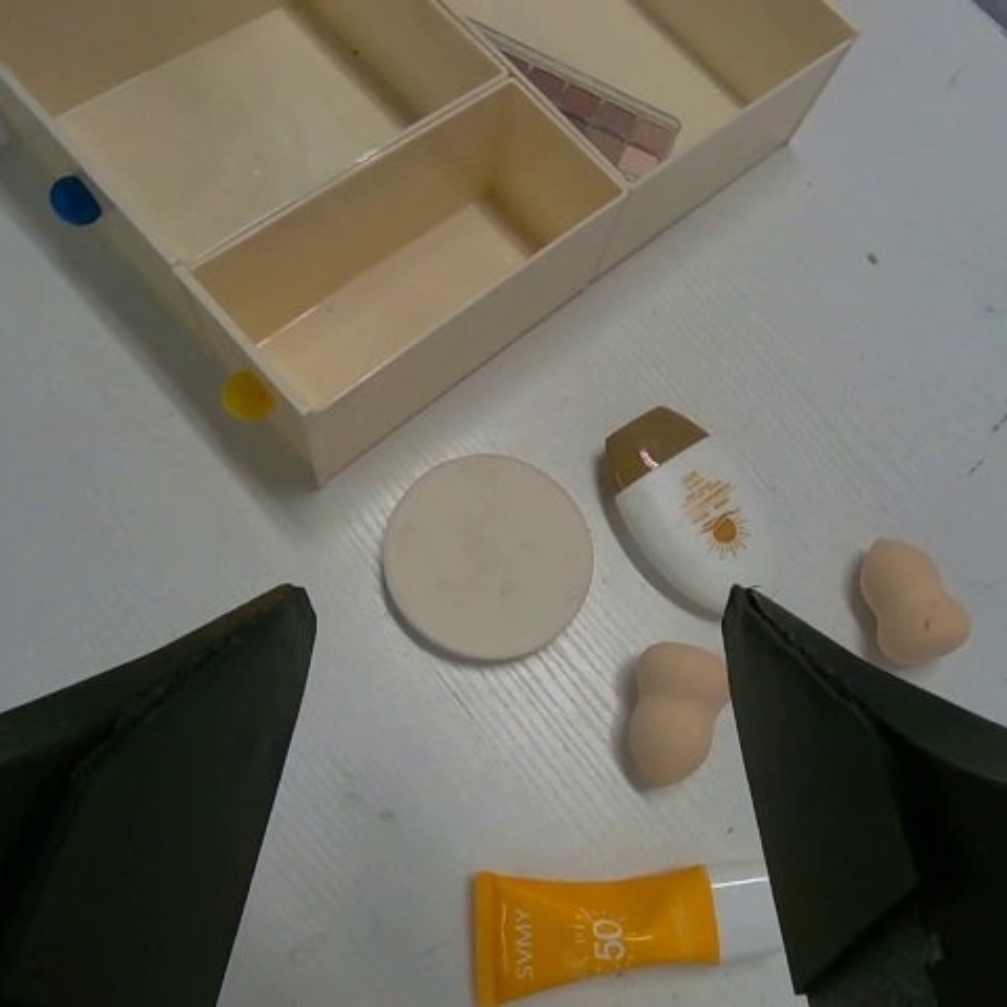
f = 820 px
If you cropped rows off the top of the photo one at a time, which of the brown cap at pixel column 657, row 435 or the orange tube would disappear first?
the brown cap

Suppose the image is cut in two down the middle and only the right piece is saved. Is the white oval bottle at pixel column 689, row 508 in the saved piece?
yes

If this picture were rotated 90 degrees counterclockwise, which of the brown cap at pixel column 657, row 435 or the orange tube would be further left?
the brown cap

